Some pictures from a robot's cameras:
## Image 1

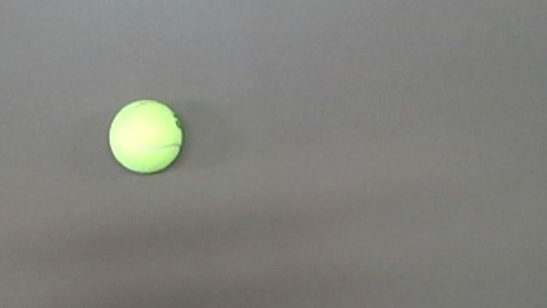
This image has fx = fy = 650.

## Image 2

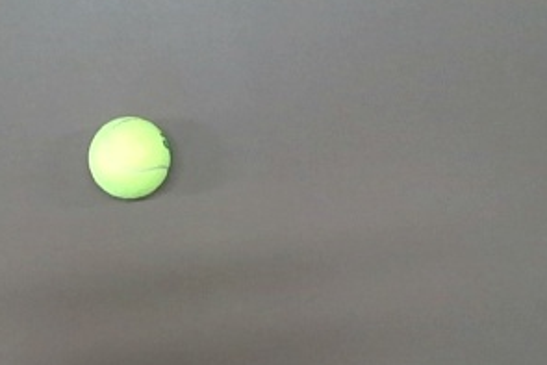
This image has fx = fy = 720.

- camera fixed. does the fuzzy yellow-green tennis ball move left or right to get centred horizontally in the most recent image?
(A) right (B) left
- (A)
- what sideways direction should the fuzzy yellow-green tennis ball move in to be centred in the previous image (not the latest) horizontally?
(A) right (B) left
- (A)
